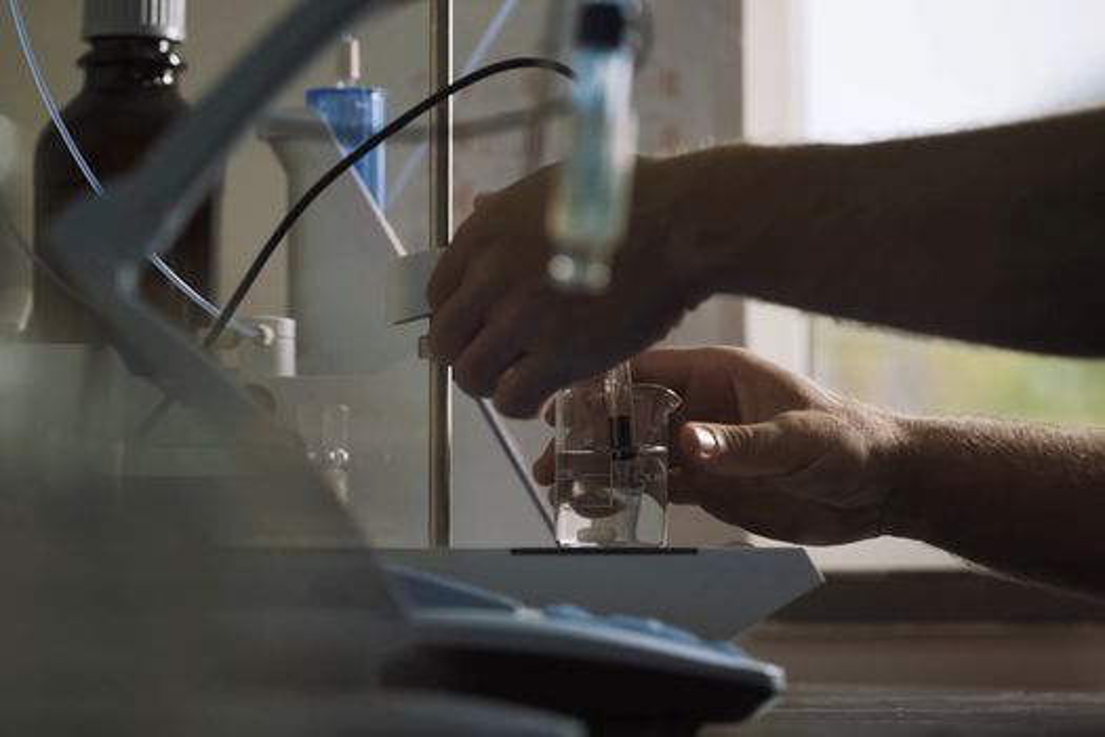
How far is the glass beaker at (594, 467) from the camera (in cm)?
139.1
